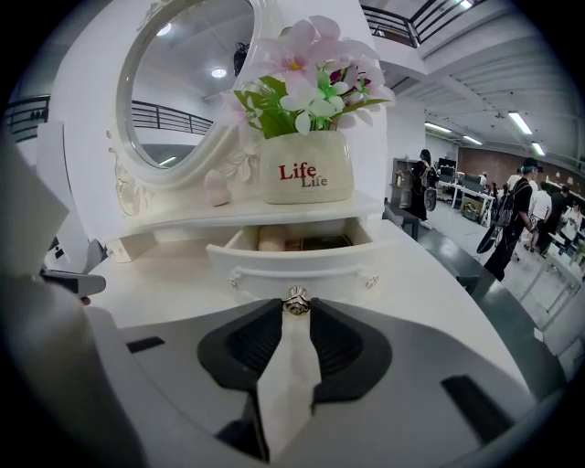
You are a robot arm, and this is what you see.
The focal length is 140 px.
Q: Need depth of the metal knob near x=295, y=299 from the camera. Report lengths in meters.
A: 0.110 m.
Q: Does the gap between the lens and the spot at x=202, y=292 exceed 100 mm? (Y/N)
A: Y.
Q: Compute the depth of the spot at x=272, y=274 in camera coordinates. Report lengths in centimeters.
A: 11.2 cm.
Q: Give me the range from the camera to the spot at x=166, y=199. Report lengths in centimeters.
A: 27.5 cm.
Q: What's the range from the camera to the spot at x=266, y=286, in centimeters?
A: 11.7 cm.
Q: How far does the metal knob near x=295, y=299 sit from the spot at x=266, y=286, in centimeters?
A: 2.8 cm.
